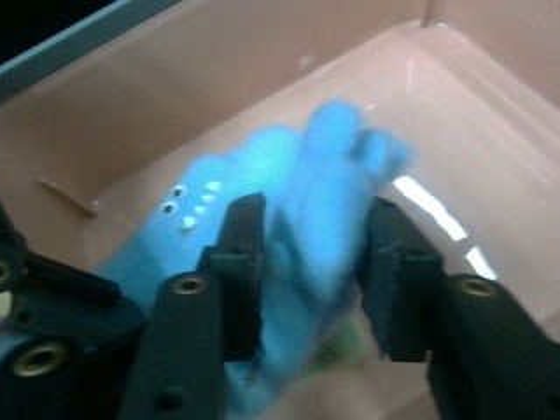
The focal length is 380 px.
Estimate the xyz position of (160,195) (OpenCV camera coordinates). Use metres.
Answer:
(-0.069, -0.009, 0.217)

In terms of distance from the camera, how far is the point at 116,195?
22.2cm

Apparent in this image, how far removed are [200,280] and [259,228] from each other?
0.02 meters

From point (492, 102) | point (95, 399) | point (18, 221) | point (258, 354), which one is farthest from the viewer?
point (492, 102)

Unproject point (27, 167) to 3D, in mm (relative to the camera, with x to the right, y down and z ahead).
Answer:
(-122, -21, 180)

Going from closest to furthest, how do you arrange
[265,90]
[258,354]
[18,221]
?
[258,354], [18,221], [265,90]

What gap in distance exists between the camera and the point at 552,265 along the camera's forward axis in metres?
0.16

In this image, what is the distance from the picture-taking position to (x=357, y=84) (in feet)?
0.72

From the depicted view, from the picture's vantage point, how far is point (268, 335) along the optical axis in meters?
0.09

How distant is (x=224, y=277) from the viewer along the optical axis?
73 mm

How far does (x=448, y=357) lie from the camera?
6.2 centimetres

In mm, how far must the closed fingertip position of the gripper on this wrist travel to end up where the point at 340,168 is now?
28

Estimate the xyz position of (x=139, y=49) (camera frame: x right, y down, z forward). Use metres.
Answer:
(-0.065, -0.073, 0.172)

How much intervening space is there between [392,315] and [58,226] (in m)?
0.18

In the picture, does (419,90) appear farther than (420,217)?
Yes

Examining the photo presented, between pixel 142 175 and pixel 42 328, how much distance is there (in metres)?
0.16

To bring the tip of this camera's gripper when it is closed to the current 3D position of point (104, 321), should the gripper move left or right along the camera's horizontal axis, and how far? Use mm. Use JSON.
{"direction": "left", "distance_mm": 46}

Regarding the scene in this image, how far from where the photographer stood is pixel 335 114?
0.10 metres

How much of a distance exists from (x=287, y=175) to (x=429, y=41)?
16.9 centimetres

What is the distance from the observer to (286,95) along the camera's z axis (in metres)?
0.23

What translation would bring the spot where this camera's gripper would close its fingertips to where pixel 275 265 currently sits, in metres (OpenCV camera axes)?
(-0.008, 0.007, -0.022)

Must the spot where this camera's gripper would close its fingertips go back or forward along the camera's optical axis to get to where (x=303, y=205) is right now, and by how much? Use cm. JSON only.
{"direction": "back", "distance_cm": 2.3}

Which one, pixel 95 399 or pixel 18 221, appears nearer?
pixel 95 399

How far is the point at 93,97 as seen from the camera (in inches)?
7.04

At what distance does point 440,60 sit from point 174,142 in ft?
0.52

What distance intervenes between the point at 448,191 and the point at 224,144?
12.3 centimetres

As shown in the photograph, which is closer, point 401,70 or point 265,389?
point 265,389
